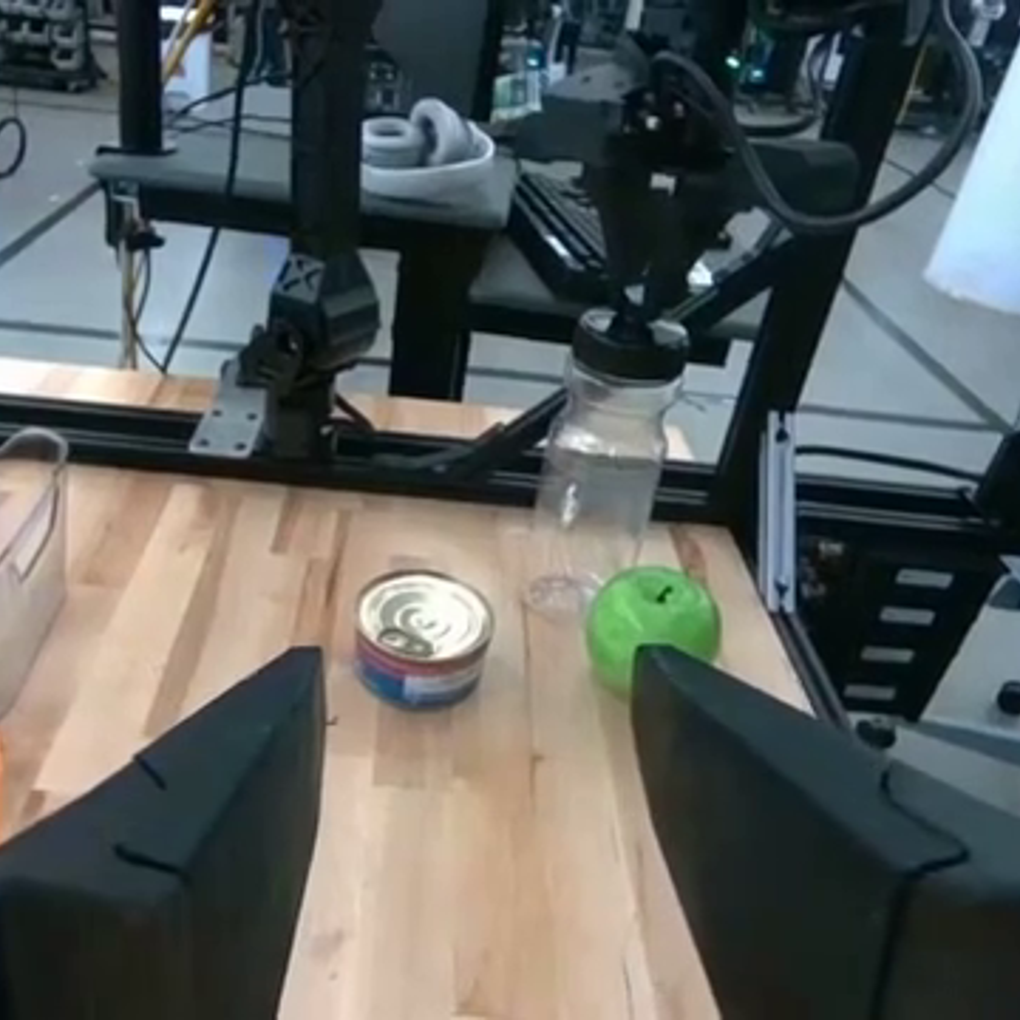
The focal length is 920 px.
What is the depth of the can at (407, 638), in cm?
54.5
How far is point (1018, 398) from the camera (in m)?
3.432
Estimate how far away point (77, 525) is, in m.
0.671
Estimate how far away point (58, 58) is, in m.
5.439
